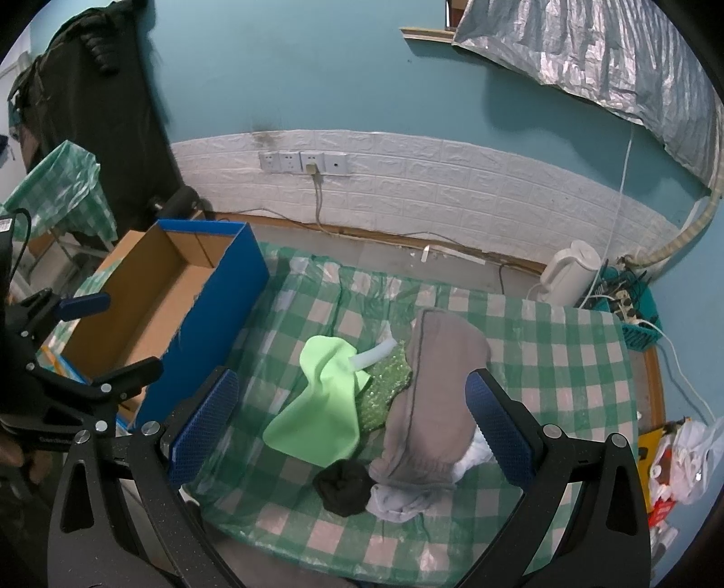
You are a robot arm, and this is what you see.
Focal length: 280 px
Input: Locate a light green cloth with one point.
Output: column 326, row 398
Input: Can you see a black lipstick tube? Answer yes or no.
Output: No
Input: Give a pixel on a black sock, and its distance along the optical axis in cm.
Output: column 344, row 486, 20.9 centimetres
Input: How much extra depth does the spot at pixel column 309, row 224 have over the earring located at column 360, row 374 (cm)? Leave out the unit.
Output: Not found
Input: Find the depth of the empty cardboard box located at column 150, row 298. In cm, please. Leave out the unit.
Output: 42.0
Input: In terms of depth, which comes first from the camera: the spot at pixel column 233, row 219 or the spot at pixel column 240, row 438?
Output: spot at pixel column 240, row 438
